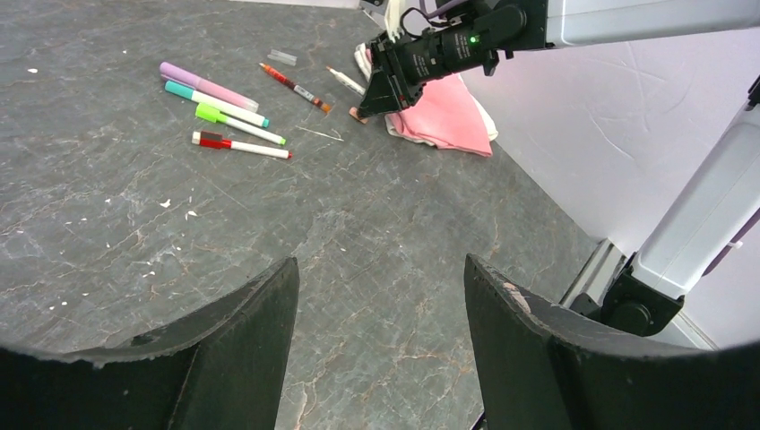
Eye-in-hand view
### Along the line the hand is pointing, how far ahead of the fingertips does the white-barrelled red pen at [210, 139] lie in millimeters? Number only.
261

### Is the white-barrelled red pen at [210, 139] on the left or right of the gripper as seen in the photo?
left

